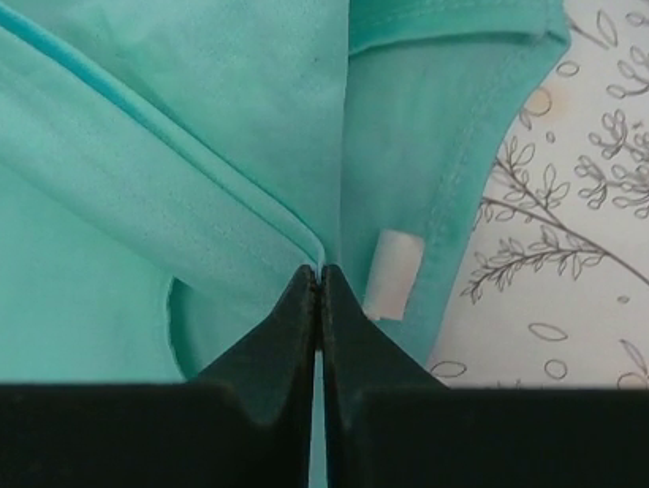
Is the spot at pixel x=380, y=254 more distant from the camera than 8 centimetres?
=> Yes.
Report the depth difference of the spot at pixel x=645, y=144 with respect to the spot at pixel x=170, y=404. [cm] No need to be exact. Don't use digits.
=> Fifteen centimetres.
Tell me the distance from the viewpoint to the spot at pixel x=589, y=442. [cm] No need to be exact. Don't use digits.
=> Three centimetres.
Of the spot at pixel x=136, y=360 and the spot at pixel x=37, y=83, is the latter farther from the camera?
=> No.
